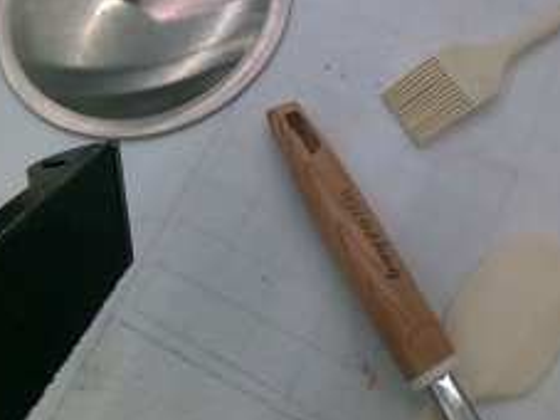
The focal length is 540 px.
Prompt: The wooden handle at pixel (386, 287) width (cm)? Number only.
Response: 1.9

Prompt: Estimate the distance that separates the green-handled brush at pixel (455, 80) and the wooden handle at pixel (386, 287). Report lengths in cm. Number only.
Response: 9.7

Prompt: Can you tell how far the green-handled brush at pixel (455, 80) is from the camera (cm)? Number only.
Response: 23.6

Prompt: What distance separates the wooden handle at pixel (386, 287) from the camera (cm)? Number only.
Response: 19.2

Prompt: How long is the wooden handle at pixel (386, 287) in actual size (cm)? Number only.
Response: 11.8

